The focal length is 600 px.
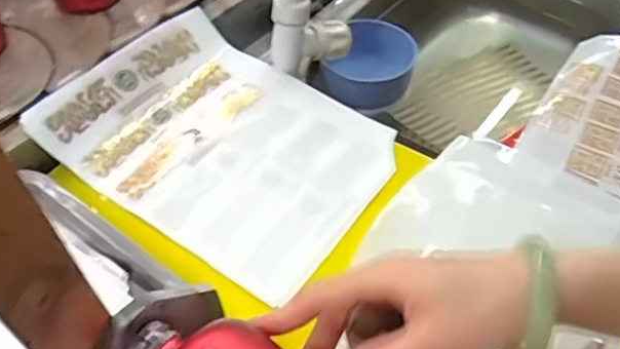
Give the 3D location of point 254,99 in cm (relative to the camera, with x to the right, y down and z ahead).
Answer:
(-5.5, -7.5, 60.7)

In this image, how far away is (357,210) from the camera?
0.513 m

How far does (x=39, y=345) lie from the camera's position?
0.955ft

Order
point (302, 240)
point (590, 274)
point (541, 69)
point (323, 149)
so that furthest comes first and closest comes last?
1. point (541, 69)
2. point (323, 149)
3. point (302, 240)
4. point (590, 274)

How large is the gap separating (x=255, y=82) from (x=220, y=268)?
0.213 metres

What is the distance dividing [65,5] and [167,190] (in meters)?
0.273

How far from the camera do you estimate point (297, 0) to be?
57.7 centimetres

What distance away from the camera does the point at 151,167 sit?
0.564m

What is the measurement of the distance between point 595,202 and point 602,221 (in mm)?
21

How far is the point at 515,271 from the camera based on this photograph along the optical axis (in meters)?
0.309

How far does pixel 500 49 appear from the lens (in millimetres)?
791

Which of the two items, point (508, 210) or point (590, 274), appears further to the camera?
point (508, 210)

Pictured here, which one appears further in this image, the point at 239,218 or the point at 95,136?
the point at 95,136

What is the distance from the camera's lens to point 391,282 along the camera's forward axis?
1.024ft

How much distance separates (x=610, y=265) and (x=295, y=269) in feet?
0.803

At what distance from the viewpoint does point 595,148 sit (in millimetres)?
557

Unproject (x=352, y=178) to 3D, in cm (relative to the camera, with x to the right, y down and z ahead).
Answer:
(3.8, 0.3, 52.7)

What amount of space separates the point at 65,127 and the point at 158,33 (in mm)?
133

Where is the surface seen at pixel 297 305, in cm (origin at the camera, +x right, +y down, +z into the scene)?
(-0.7, 7.2, 32.7)

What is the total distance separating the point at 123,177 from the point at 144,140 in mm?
47

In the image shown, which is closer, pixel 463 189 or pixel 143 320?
pixel 143 320

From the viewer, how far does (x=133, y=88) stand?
60.2 cm

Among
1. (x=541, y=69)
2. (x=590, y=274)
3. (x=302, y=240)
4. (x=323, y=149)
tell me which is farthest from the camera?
(x=541, y=69)
